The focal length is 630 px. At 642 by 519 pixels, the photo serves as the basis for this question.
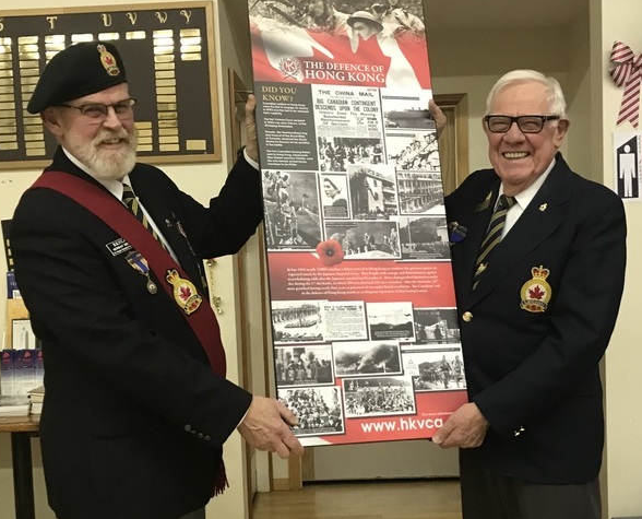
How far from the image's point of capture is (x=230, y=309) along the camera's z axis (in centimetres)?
254

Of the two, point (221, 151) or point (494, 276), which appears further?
point (221, 151)

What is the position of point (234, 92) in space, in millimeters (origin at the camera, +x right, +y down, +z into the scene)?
(-362, -697, 2611)

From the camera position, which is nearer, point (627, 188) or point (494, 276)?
point (494, 276)

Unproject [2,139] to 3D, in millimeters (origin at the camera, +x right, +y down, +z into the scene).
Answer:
(-1247, -471, 2461)

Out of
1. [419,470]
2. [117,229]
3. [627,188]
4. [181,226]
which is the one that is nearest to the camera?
[117,229]

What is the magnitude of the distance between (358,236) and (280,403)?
0.43 m

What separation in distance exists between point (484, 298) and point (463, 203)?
31 cm

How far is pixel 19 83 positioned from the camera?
2436 millimetres

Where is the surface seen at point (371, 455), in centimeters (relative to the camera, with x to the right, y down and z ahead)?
(30, 114, 365)

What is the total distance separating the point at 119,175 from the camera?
139cm

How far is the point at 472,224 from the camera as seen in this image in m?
1.59

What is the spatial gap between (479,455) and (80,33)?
2088 millimetres

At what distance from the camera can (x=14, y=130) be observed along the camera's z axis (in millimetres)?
2455

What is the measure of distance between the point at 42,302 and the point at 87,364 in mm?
157

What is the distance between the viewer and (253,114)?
4.96ft

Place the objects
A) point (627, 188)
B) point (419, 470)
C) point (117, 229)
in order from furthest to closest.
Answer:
1. point (419, 470)
2. point (627, 188)
3. point (117, 229)

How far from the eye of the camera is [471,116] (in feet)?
11.1

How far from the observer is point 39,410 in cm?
213

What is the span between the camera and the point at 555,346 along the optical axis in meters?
1.37

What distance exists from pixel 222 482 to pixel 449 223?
2.88ft

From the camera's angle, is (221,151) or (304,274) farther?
(221,151)

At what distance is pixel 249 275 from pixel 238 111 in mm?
889
